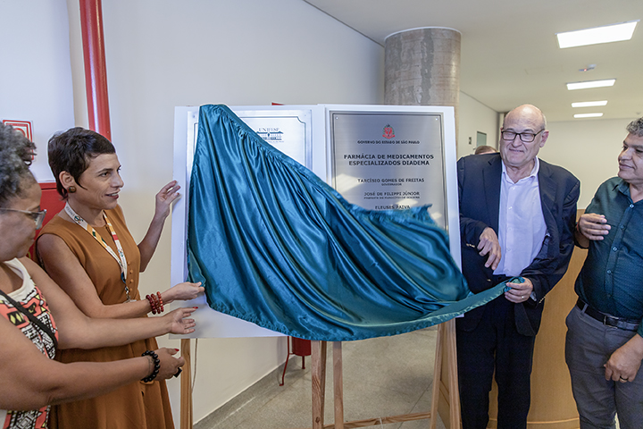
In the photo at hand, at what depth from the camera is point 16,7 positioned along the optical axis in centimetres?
150

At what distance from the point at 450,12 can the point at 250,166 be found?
2903 mm

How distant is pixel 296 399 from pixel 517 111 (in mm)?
2216

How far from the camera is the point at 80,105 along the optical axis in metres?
1.71

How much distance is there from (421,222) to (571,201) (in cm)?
71

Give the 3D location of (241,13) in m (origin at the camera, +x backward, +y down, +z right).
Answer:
(-2.58, -1.31, -0.52)

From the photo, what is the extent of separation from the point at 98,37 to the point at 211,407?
6.95ft

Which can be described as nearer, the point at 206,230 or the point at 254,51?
the point at 206,230

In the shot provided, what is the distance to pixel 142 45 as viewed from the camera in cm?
200

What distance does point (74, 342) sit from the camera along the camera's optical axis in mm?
1039

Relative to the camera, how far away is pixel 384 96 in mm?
4285

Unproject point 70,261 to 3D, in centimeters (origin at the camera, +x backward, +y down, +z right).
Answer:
(-113, 13, -72)

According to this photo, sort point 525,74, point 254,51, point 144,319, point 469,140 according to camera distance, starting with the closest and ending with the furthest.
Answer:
point 144,319 < point 254,51 < point 525,74 < point 469,140

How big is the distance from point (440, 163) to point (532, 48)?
3873 mm

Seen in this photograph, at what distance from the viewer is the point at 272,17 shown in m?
2.82

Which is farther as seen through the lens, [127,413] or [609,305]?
[609,305]

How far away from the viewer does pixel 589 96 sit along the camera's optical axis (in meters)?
7.60

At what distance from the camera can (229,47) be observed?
8.23 ft

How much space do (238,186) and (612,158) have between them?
1337 centimetres

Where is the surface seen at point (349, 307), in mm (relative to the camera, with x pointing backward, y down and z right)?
(-1457, 344, 104)

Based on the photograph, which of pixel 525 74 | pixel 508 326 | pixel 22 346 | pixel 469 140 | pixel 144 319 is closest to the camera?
pixel 22 346

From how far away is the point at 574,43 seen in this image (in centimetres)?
437
